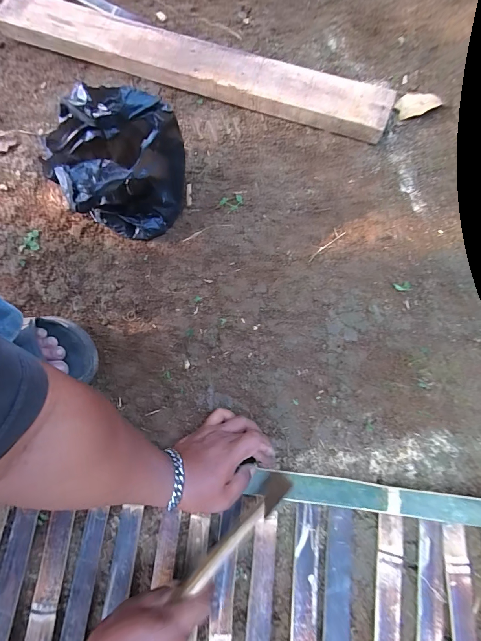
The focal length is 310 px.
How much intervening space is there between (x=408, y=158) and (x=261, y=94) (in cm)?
28.1

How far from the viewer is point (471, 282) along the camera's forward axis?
499 mm

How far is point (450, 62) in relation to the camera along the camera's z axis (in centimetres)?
60.5

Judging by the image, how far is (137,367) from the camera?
18.51 inches

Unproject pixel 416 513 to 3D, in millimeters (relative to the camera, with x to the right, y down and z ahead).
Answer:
(225, 247, 400)

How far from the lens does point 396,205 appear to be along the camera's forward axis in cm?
53.3

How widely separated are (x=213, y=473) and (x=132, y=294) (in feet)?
0.961

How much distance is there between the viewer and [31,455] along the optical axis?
205 mm

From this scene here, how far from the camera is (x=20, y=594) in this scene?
40.0cm

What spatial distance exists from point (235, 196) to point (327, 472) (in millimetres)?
451

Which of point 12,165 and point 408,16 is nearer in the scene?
point 12,165

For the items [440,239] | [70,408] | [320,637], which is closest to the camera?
[70,408]

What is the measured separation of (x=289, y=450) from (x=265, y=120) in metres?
0.556

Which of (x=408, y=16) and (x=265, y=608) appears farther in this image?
(x=408, y=16)

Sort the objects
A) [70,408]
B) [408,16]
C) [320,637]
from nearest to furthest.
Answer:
[70,408]
[320,637]
[408,16]

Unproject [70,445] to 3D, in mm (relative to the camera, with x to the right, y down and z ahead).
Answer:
(-119, 87, 219)

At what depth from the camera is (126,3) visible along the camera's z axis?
64.8 centimetres

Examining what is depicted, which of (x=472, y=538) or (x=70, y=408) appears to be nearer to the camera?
(x=70, y=408)

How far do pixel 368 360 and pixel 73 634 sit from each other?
512 millimetres

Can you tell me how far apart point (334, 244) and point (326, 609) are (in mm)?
502

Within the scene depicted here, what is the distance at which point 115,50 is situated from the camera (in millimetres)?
560

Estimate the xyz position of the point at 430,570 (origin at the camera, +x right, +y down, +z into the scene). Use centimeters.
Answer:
(24.0, 31.6, 39.6)

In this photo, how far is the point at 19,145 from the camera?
55.8 centimetres
